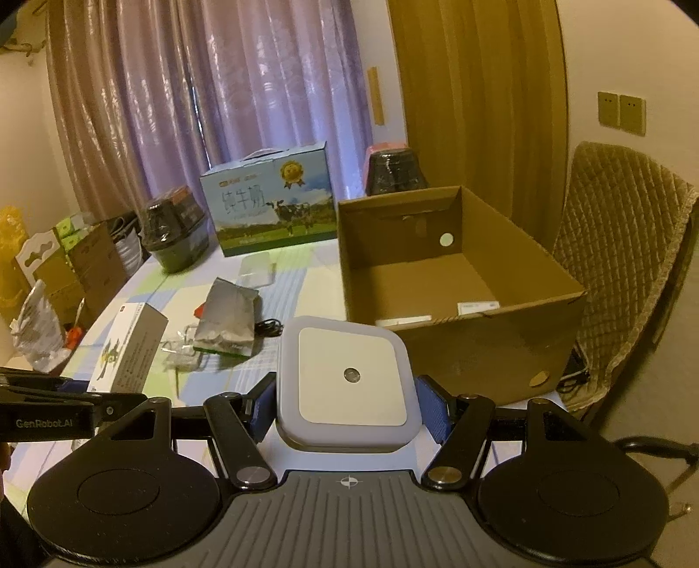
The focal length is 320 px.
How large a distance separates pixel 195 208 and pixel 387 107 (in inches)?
25.30

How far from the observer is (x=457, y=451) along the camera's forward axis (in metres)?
0.066

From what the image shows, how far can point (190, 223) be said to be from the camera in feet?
2.233

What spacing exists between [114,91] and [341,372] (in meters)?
1.957

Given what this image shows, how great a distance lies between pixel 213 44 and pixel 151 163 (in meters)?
0.700

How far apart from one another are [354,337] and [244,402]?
0.178 feet

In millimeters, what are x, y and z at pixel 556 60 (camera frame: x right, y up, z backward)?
(575, 668, -574)

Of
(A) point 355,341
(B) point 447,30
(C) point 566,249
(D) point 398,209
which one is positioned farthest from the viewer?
(C) point 566,249

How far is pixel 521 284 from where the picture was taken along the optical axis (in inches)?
14.11

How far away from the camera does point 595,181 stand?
0.590m

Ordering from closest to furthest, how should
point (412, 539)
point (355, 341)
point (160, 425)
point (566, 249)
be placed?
point (412, 539), point (160, 425), point (355, 341), point (566, 249)

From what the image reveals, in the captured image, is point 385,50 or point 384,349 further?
point 385,50

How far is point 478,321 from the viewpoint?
0.234m

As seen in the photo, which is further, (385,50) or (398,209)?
(385,50)

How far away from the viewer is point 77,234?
3.716 feet

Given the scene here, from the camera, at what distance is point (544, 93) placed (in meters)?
0.638

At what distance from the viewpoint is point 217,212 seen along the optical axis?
0.650 metres

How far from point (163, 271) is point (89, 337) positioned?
25.7cm

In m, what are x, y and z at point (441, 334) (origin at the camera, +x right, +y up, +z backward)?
(0.069, -0.023, -0.239)

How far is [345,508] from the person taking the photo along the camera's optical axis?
4.9 cm

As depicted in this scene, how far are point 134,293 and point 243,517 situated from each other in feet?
2.561

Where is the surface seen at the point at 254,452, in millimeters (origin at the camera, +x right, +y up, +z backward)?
(-21, -33, -66)

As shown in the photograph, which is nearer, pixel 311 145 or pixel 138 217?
pixel 311 145
